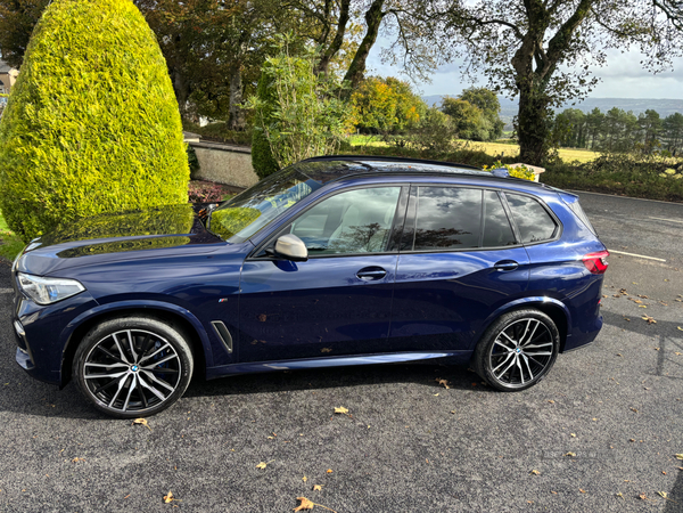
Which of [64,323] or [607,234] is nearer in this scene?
[64,323]

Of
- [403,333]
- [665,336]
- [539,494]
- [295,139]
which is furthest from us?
[295,139]

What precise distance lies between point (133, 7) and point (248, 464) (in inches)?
243

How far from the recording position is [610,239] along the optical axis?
1036 cm

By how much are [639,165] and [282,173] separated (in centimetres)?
1740

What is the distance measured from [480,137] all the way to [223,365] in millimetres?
32256

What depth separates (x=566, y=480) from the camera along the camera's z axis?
3.21 m

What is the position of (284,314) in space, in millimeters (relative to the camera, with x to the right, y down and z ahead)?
(-406, 406, 3547)

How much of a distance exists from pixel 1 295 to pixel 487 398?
5.22m

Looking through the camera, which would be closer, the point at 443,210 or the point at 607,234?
the point at 443,210

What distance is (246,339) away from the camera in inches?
140

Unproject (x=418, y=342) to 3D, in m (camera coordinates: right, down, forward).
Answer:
(0.60, 0.67, 3.93)

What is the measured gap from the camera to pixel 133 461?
10.3 feet

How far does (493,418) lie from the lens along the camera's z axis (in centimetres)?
386

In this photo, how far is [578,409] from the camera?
159 inches

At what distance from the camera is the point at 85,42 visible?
6039 mm

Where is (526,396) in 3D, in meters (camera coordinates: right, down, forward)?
(1.56, 1.18, 4.24)

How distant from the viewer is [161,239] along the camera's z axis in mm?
3689

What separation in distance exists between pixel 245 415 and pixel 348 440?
0.79 metres

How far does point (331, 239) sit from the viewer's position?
369cm

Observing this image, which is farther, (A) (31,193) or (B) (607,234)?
(B) (607,234)

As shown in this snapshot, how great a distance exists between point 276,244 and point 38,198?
13.4 feet

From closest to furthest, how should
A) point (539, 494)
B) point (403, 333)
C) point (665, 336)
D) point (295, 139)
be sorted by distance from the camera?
point (539, 494)
point (403, 333)
point (665, 336)
point (295, 139)
